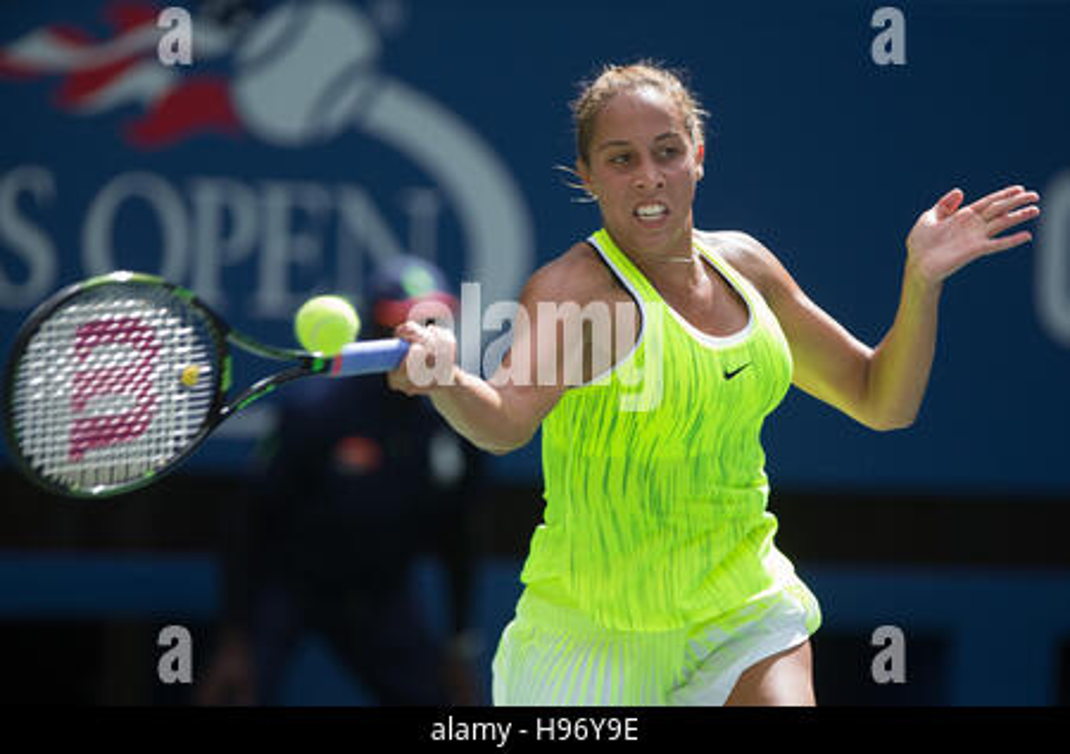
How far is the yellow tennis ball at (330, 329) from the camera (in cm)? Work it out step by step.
Edges: (293, 325), (360, 325)
True size ≈ 11.6 cm
Size in the image = 360 - 293 = 67 px
Focal length ≈ 3610 px
Depth = focal length · true size / size in the image = 3610 · 11.6 / 67 = 625.0 cm
